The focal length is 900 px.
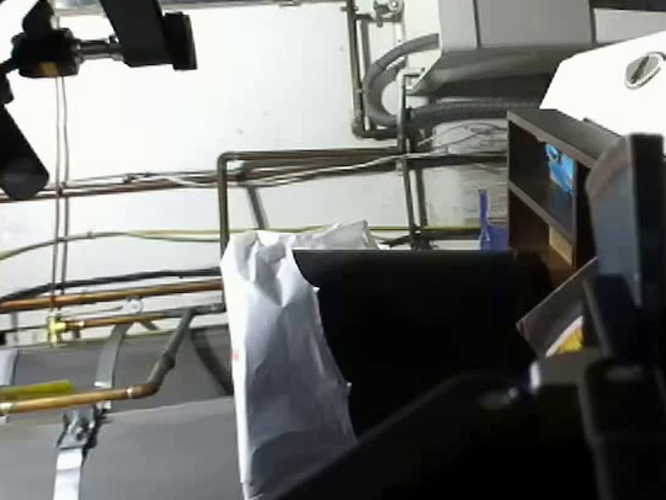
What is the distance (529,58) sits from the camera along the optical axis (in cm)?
194.6

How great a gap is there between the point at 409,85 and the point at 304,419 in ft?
5.479

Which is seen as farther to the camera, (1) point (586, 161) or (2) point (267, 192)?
(2) point (267, 192)

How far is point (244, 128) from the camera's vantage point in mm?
2362

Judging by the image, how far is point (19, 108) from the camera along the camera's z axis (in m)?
2.359

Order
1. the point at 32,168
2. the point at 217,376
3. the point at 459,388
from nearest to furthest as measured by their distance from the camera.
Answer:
1. the point at 459,388
2. the point at 32,168
3. the point at 217,376

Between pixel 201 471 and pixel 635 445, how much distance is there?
4.405 ft

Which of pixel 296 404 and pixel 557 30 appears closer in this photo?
pixel 296 404

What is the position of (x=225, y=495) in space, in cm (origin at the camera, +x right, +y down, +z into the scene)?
(-14.9, 35.6, 136.5)

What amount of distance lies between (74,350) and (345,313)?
1.362 meters

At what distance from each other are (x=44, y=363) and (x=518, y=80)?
1183mm

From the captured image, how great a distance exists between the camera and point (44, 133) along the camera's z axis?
236.0 centimetres

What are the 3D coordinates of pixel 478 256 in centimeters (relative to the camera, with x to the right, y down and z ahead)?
(12.6, 0.6, 77.3)

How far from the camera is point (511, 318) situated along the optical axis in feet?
2.409

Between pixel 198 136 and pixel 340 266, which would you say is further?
pixel 198 136

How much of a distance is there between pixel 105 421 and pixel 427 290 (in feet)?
2.921

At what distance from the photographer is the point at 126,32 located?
53.4cm

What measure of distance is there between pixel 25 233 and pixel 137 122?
1.241 ft

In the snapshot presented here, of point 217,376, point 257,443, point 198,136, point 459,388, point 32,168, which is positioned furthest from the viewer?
point 198,136

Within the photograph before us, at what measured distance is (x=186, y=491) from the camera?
4.486 ft

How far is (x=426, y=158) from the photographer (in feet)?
7.521

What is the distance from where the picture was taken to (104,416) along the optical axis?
1.503 m

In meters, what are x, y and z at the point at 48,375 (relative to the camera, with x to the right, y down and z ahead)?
(-0.531, 0.237, 1.851)
